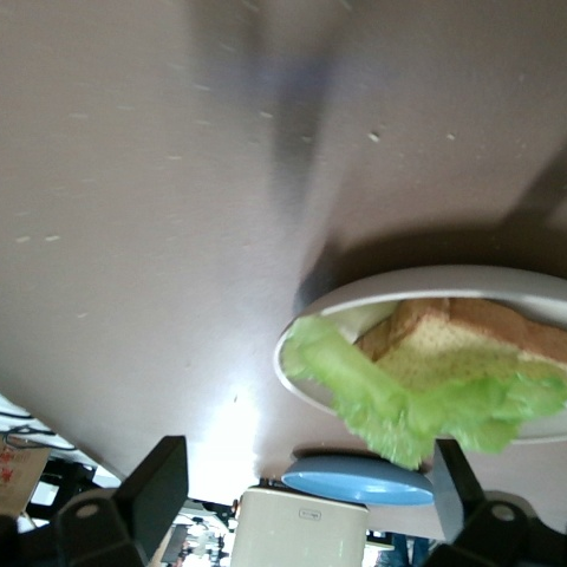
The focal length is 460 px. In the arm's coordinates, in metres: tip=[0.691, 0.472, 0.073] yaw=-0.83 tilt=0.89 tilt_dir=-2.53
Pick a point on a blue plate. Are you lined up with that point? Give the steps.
Blue plate: at (354, 473)
Spot straight below the gripper: (347, 268)
Gap right in the picture ≈ 0.013 m
Gap up in the picture ≈ -0.362 m
Picture right, in the arm's axes = (cos(yaw), sin(yaw)) = (cos(-0.83), sin(-0.83)) = (0.675, -0.738)
Picture up, in the arm's axes = (-sin(yaw), cos(yaw)) = (0.738, 0.675)
Move = gap right * picture right + gap up * picture up = 0.013 * (0.675, -0.738) + (-0.362) * (0.738, 0.675) = (-0.258, -0.254) m
New position = tip + move = (0.691, 0.472) + (-0.258, -0.254) = (0.433, 0.218) m
Distance to move = sqrt((-0.258)^2 + (-0.254)^2) = 0.362 m
Lined up (within 0.02 m)? 0.362 >= 0.02, so no
